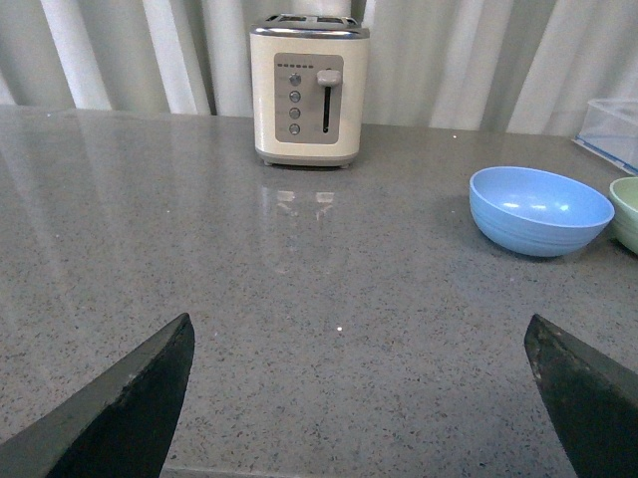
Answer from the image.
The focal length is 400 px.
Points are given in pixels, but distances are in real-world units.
d(point (375, 139), point (460, 76)): 195 mm
point (410, 336)–point (172, 181) distance: 376 mm
nearer to lens (point (475, 221) / point (410, 336)): point (410, 336)
viewer distance to point (172, 181): 525 mm
nearest to cam (point (178, 250)|point (460, 76)): point (178, 250)
point (375, 139) depth: 710 mm
point (136, 297) range from camera: 328 mm
Distance (point (178, 250), point (136, 297)): 73 mm
